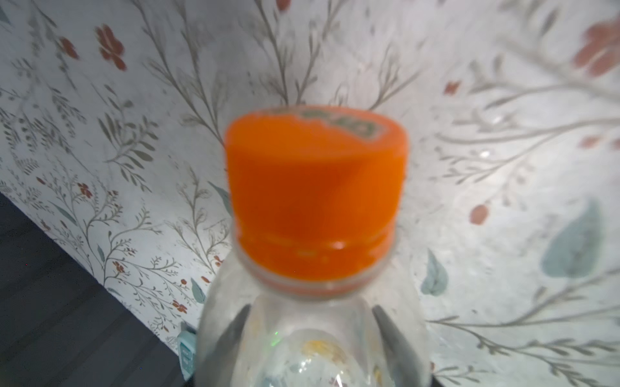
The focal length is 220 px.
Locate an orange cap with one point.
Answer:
[315, 187]

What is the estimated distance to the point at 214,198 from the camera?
12.5cm

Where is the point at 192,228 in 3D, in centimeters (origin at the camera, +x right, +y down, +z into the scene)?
(-8.0, 2.2, 14.7)

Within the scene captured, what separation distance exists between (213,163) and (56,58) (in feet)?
0.335

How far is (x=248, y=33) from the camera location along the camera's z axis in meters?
0.078

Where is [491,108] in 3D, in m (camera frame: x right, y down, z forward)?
(0.054, -0.024, 0.064)

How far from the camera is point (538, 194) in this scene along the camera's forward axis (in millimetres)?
70

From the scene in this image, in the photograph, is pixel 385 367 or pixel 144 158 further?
pixel 144 158

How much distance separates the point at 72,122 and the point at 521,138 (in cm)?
22.8

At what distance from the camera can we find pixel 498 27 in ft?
0.185

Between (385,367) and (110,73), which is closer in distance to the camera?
(385,367)

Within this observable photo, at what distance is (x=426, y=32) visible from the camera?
6.2cm

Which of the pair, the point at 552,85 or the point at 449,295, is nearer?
the point at 552,85

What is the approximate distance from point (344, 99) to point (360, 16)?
0.022 m

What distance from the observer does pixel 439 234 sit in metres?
0.088

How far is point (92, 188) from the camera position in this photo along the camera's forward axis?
16.8cm

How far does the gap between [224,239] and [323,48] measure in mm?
116

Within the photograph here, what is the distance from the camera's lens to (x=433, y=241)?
0.090m
